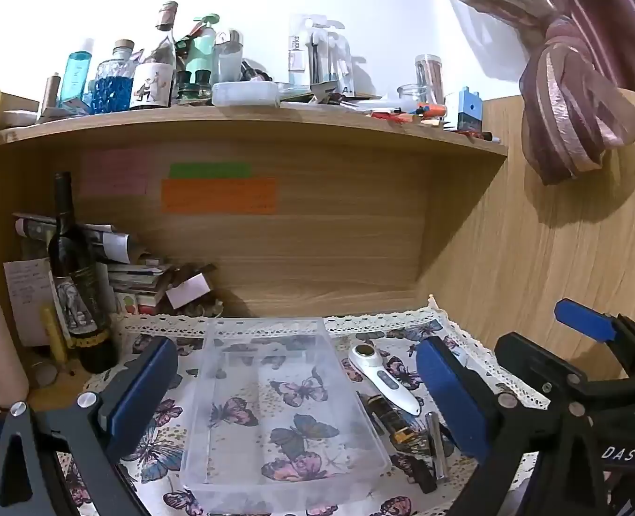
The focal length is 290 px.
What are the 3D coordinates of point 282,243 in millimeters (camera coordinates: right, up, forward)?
(-65, 27, 531)

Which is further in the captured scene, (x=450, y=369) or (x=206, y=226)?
(x=206, y=226)

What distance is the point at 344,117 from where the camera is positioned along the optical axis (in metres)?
0.283

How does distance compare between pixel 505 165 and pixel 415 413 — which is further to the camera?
pixel 505 165

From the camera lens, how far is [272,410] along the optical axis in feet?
1.036

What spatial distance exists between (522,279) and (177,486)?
48.8cm

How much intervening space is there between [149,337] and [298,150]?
0.407m

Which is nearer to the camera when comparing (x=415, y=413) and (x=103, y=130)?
(x=103, y=130)

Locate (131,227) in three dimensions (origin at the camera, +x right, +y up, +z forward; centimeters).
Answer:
(-33.9, 5.6, 44.7)

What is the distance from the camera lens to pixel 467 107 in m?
0.374

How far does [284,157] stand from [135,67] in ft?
0.979

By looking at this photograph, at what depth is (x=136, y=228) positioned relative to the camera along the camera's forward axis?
0.450 metres

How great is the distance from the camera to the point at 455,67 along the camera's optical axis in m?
0.476

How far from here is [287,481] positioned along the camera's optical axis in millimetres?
217

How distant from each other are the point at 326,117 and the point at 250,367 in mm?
345

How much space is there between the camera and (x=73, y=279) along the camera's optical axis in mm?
273

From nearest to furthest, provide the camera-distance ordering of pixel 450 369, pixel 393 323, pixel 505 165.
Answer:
pixel 450 369 < pixel 505 165 < pixel 393 323

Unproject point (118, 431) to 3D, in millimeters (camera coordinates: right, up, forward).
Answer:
(-51, -46, 52)

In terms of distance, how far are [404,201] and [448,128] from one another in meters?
0.185

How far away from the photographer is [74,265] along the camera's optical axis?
0.901 feet

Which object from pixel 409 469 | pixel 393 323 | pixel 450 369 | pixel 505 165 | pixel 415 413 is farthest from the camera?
pixel 393 323

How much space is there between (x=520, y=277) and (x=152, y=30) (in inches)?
30.18

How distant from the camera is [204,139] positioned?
1.357ft
